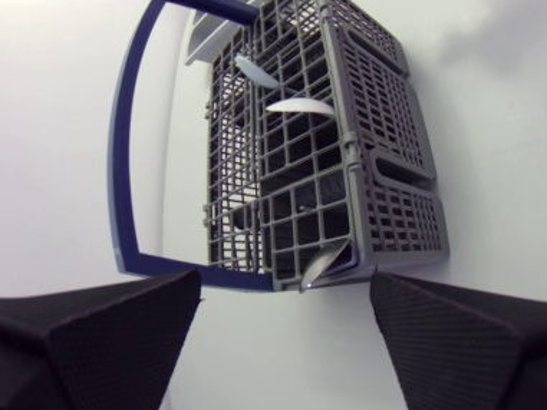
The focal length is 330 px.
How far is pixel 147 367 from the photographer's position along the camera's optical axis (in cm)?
7.2

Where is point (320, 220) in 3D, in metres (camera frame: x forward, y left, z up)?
(0.169, -0.025, -0.008)

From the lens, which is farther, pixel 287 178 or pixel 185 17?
pixel 185 17

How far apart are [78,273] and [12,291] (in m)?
0.15

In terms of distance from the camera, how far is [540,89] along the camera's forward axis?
165mm

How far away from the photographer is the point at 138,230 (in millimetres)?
669

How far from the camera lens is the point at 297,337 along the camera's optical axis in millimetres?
334

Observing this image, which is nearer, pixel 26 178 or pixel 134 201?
pixel 26 178

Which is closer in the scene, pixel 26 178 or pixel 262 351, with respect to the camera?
pixel 262 351

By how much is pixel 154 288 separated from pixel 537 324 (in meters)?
0.08

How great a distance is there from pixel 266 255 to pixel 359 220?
0.07 metres

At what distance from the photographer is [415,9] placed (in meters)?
0.25

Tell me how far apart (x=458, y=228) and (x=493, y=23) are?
0.17 metres

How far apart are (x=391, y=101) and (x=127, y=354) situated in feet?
0.71

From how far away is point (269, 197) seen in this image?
0.20m

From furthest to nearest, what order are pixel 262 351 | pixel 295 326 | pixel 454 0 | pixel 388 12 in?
pixel 262 351 > pixel 295 326 > pixel 388 12 > pixel 454 0

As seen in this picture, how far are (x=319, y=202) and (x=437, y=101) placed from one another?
0.510 feet

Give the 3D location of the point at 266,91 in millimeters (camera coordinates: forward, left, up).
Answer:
(221, 5, 81)

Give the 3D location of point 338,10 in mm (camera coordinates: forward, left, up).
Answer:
(200, -45, 139)

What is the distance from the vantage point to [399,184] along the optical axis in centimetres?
18.5

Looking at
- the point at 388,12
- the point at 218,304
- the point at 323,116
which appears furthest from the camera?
the point at 218,304

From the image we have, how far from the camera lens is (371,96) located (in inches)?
7.62

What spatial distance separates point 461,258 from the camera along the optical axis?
8.28 inches
